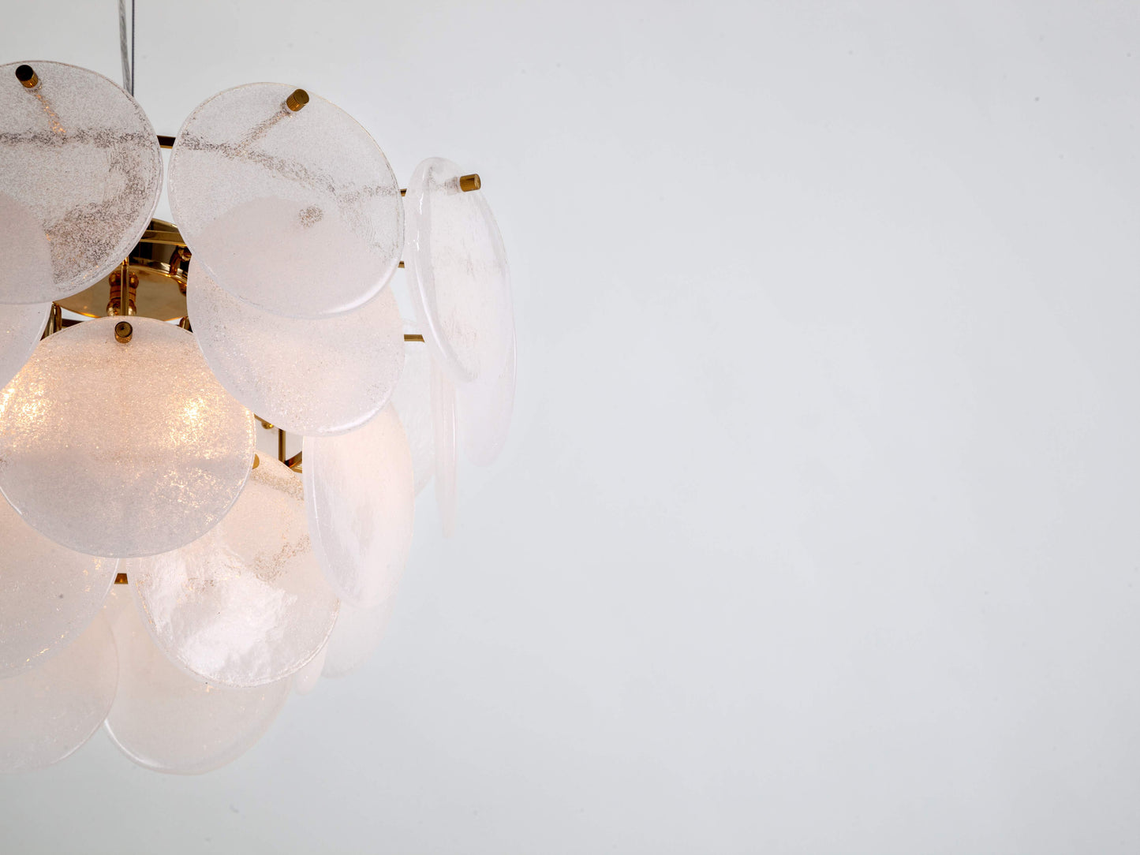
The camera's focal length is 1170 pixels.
Let me know the depth of the mottled glass disc located at (285, 202). Roughly is fine.
Close to 69 cm.
Need the closer of pixel (108, 211) and pixel (30, 576) to the camera.
That would be pixel (108, 211).
Length of the straight line joining the mottled glass disc located at (285, 202) and pixel (108, 211)? Roughly is fine.
My estimate is 10 cm.
Work out how far pixel (201, 582) is from the camera's viewpoint. Roughly is fine.
Its depth is about 80 cm.
At what distance from the camera does pixel (373, 556) appear? Roughly is fine.
It's 82 cm away.
What's the distance between pixel (201, 582) and pixel (30, 576)? Roughly is fine.
That's roughly 11 cm.
